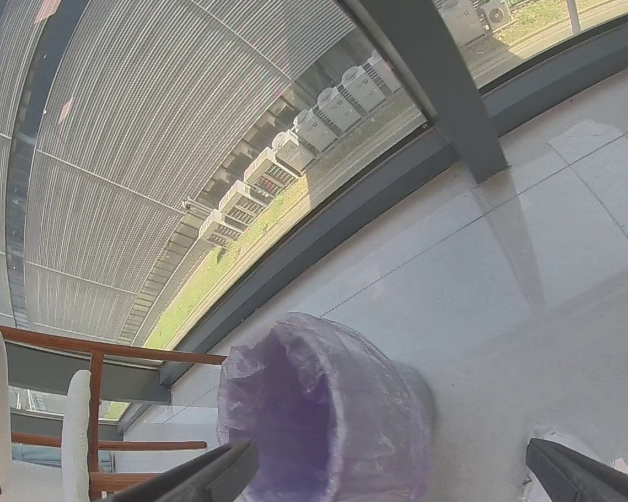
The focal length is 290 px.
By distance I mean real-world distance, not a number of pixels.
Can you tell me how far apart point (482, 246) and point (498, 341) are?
0.151m

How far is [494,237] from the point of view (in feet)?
1.255

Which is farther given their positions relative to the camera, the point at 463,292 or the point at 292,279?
the point at 292,279

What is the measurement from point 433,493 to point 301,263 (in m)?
0.526

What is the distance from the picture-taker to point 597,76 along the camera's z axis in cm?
31.2

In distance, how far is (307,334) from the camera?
258 mm

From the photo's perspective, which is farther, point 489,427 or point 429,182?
point 429,182

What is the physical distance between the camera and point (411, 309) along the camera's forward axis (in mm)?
449

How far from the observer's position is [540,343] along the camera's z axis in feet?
0.910

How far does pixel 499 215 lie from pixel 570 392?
28.3cm

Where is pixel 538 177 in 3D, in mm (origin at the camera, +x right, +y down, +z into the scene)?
(337, -133, 360)

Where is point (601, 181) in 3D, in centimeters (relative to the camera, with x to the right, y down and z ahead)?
(39.4, -12.5, 28.0)

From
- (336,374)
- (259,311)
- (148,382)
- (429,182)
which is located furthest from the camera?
(148,382)

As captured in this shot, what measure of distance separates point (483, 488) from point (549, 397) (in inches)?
6.21

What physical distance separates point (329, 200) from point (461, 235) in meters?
0.299

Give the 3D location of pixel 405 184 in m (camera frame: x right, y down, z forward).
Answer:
(0.165, -0.129, 0.522)

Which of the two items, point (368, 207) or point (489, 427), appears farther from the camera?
point (368, 207)

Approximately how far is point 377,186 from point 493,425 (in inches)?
18.01

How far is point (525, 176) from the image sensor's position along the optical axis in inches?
14.87

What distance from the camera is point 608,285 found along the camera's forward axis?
234 millimetres

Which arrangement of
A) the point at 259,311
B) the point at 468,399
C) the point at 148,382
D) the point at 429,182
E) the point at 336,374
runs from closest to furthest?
1. the point at 336,374
2. the point at 468,399
3. the point at 429,182
4. the point at 259,311
5. the point at 148,382

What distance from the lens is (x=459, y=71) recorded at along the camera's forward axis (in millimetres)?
288

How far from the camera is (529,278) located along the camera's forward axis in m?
0.321
